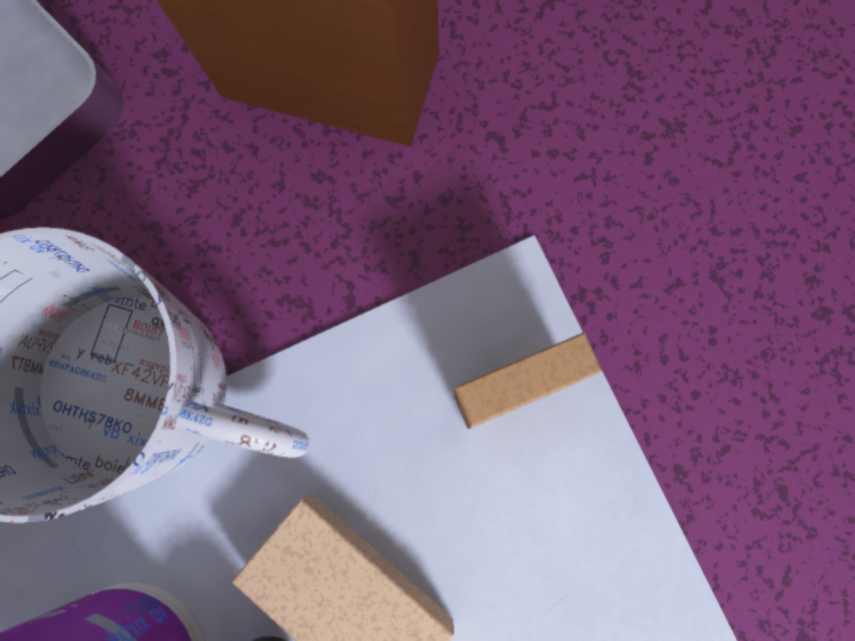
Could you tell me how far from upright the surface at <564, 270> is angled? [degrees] 90°
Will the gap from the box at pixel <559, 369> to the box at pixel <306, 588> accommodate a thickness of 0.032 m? yes
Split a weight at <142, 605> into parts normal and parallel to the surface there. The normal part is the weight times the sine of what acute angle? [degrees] 0°
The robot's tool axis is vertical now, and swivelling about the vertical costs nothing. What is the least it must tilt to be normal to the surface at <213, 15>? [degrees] 90°
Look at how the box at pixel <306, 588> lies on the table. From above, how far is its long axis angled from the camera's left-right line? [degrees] 40°
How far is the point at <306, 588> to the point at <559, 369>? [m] 0.129 m
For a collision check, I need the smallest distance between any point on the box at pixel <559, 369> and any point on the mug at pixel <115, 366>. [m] 0.057 m
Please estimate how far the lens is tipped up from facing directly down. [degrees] 9°
